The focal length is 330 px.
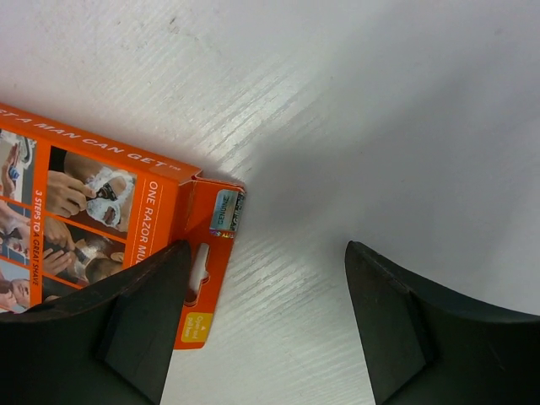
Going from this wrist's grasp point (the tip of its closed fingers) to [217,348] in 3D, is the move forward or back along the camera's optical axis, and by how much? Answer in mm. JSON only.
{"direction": "forward", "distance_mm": 30}

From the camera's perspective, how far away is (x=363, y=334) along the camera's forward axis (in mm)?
122

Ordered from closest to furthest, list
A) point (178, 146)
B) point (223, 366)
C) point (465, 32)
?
1. point (465, 32)
2. point (178, 146)
3. point (223, 366)

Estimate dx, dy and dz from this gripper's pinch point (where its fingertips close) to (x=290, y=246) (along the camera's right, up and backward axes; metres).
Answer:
(0.013, -0.002, -0.005)

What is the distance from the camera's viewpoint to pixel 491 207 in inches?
5.22

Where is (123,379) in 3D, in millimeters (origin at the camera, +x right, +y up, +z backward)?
(-36, -44, -81)

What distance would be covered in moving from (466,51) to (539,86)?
0.029 m

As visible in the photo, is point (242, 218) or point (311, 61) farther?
point (242, 218)

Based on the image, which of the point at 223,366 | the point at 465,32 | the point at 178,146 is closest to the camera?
the point at 465,32

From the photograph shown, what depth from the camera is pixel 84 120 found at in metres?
0.156

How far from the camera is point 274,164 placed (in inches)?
5.69

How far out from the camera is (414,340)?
3.11 inches

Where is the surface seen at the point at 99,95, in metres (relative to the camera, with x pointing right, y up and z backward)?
(-0.077, 0.049, -0.151)

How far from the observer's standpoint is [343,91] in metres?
0.131

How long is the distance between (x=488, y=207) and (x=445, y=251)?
0.98 inches

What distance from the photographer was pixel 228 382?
0.608 feet

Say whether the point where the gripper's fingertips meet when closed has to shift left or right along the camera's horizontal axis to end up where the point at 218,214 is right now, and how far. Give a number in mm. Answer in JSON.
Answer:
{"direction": "left", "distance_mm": 19}

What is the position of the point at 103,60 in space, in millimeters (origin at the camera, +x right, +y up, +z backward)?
(-73, 63, -146)

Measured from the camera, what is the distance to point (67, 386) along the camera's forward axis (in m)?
0.063

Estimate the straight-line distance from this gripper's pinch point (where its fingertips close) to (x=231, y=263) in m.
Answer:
0.023

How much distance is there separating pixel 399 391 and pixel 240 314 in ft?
0.314

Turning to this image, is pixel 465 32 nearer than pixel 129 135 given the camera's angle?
Yes

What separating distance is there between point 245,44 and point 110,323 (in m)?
0.111

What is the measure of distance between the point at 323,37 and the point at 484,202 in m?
0.092

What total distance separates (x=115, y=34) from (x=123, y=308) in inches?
4.74

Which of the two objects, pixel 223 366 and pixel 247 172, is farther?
pixel 223 366

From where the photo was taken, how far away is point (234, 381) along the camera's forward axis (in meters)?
0.184
